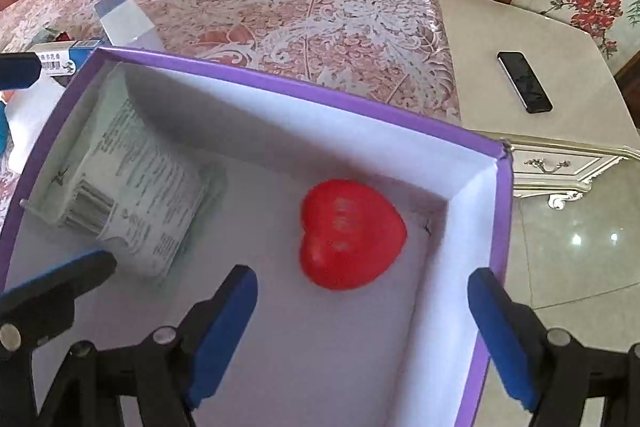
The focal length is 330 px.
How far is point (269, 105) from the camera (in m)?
0.150
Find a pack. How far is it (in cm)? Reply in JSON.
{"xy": [136, 195], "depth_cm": 14.7}
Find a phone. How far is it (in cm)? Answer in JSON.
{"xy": [525, 81], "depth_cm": 62.6}
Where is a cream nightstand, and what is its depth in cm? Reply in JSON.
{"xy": [570, 131], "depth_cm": 60.4}
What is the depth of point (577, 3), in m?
0.678
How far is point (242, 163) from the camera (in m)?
0.224
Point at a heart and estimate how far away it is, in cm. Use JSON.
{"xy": [350, 235], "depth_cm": 17.8}
